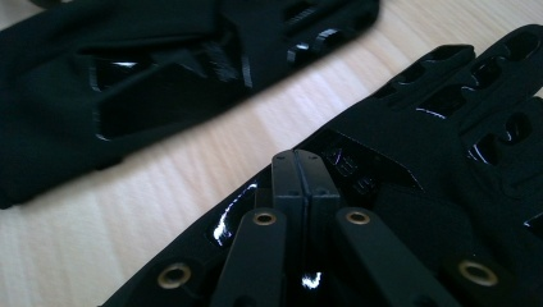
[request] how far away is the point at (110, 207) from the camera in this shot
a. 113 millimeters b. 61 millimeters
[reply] a.
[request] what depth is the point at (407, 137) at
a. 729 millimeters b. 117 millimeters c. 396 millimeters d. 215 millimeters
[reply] b.
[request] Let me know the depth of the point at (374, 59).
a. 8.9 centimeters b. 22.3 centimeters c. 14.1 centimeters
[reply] c.
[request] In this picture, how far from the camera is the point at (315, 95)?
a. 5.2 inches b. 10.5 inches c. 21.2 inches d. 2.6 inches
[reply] a.
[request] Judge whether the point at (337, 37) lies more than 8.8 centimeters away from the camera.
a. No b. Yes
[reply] b.
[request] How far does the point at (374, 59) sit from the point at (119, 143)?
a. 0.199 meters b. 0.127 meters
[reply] b.
